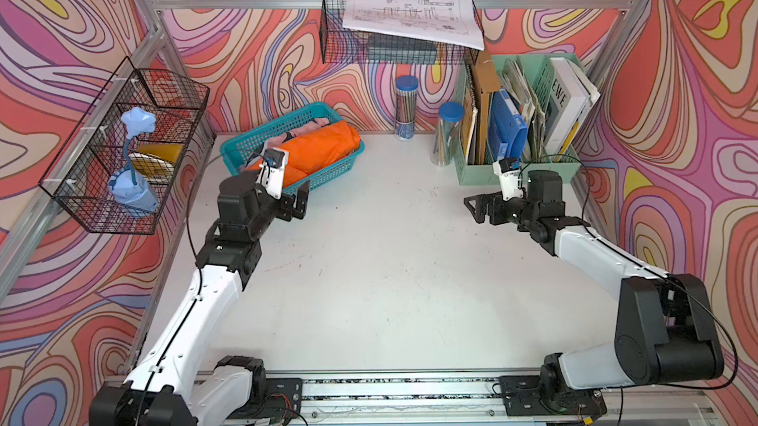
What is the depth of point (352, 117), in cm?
122.3
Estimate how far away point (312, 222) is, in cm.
106.4
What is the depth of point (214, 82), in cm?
111.7
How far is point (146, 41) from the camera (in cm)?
90.9
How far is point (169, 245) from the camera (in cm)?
102.5
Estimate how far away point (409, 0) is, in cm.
87.0
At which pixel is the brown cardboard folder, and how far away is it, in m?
(485, 72), 0.903 m
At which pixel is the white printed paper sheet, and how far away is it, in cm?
(437, 17), 84.6 cm
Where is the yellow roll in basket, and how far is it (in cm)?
(153, 162), 71.6 cm
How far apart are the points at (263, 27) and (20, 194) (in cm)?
63.4
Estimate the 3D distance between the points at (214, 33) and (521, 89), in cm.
82.6
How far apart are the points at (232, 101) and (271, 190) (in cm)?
58.1
